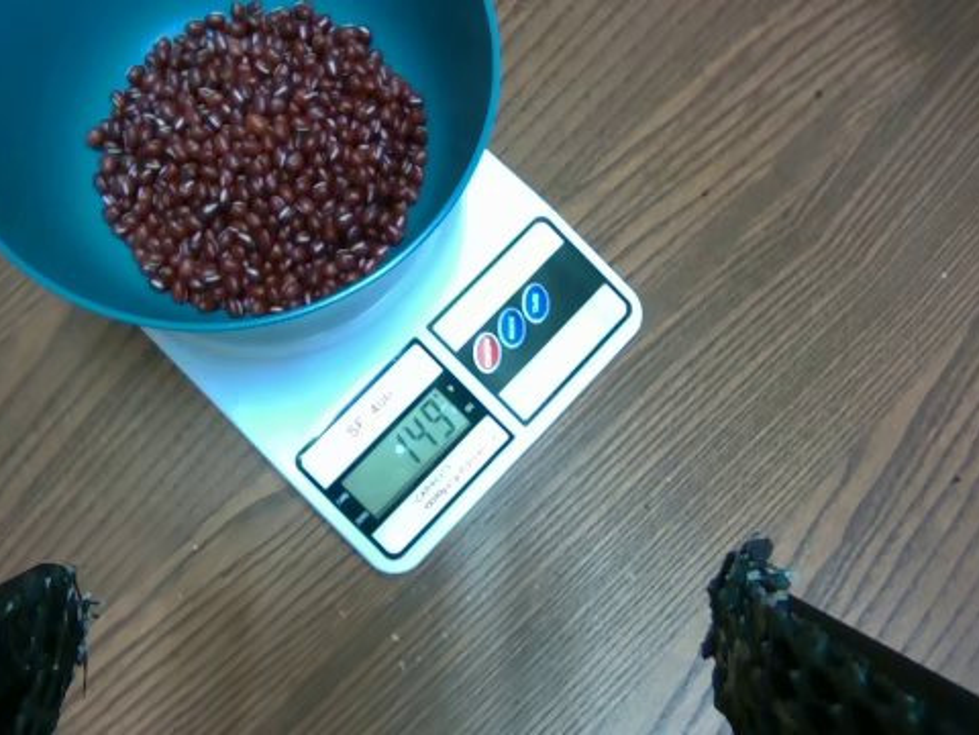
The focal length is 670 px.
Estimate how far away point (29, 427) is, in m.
0.275
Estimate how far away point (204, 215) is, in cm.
23.1
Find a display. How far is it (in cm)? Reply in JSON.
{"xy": [431, 427], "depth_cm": 26.0}
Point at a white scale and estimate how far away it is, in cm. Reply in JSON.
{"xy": [398, 390], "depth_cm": 25.9}
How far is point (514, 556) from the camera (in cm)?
26.8
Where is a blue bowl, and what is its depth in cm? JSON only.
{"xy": [31, 58], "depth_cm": 22.5}
